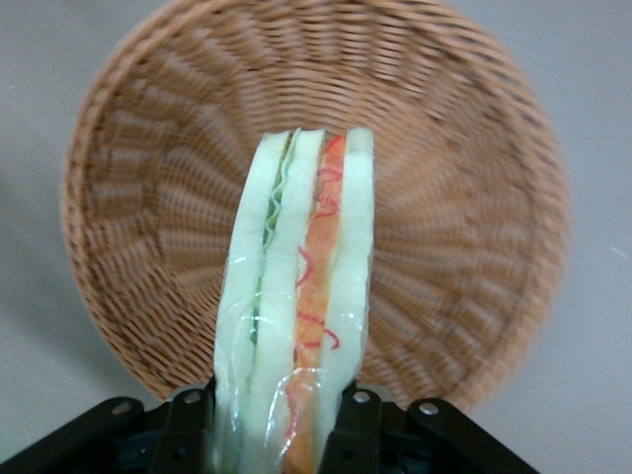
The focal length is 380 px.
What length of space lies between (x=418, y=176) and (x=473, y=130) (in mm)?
42

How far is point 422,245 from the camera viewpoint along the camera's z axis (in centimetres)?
25.6

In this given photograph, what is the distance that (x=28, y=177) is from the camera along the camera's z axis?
0.933 feet

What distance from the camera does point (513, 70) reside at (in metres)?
0.185

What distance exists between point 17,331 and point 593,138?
1.517 ft

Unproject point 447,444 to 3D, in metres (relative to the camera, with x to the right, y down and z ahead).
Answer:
(0.032, 0.050, 0.095)

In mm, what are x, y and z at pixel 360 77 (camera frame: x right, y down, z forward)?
(25, -99, 230)

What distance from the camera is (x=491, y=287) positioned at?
0.787ft

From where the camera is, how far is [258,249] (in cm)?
14.4

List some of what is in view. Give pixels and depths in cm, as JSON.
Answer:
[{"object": "sandwich", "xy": [301, 297], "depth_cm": 13.4}, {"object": "basket", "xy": [464, 248], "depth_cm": 25.2}]

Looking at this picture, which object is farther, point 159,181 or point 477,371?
point 159,181

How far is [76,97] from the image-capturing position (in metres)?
0.264

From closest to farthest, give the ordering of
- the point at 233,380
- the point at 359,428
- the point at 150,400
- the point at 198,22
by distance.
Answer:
the point at 359,428 → the point at 233,380 → the point at 198,22 → the point at 150,400

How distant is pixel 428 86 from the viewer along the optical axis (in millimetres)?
215

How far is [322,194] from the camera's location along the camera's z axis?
6.20 inches

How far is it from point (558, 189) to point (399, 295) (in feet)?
0.386

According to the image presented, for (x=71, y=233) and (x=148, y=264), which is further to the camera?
(x=148, y=264)

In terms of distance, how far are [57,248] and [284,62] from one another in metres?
0.227
